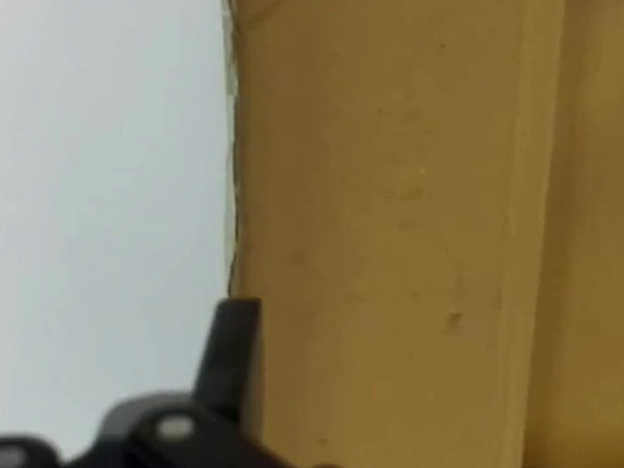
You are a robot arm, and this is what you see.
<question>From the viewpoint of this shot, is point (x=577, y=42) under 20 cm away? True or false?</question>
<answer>false</answer>
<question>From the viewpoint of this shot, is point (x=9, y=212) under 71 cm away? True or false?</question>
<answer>true</answer>
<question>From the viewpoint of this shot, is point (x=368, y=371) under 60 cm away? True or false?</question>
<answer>true</answer>
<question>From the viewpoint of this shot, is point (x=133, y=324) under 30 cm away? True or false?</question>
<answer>false</answer>
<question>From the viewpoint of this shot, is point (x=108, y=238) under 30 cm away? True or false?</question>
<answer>false</answer>
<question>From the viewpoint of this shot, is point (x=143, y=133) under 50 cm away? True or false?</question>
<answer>true</answer>
